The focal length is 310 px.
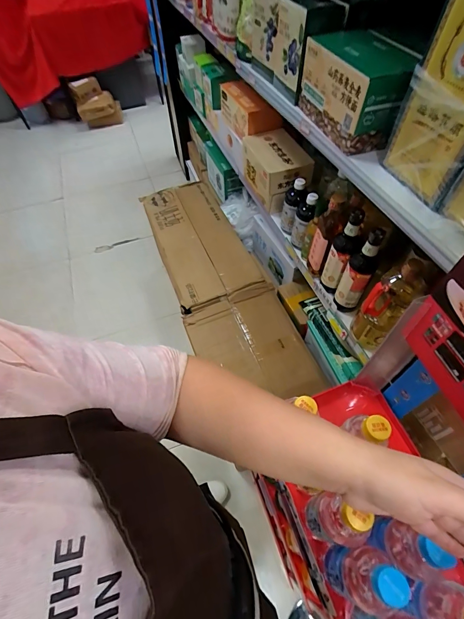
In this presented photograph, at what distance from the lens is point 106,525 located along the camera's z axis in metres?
0.172

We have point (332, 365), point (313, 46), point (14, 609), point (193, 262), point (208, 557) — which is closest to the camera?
point (14, 609)

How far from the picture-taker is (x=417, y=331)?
1.360 ft

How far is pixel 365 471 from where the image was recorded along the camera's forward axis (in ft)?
0.765

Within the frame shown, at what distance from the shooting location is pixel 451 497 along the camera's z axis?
211 mm

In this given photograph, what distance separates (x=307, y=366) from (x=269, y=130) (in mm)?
804

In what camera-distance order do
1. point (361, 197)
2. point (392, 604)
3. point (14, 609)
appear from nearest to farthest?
point (14, 609), point (392, 604), point (361, 197)

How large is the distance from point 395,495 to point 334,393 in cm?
41.3

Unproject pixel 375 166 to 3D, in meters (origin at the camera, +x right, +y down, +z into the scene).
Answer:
(0.275, -0.274, 0.598)

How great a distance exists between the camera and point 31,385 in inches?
7.20

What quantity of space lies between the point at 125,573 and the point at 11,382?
0.122 metres

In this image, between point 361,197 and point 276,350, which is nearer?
point 361,197

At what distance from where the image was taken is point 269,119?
1.024 meters

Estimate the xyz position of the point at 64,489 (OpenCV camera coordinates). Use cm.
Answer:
(-8.9, 9.6, 16.6)

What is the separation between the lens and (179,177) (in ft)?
7.152

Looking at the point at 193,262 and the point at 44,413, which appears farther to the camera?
the point at 193,262

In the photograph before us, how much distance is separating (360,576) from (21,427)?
388 millimetres

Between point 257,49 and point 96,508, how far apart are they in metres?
1.033

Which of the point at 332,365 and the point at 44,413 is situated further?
the point at 332,365

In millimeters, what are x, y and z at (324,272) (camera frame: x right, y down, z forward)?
(248, -100, 837)

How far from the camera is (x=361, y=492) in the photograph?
239mm

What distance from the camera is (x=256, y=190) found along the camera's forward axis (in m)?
1.126

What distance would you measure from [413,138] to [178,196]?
3.378 ft
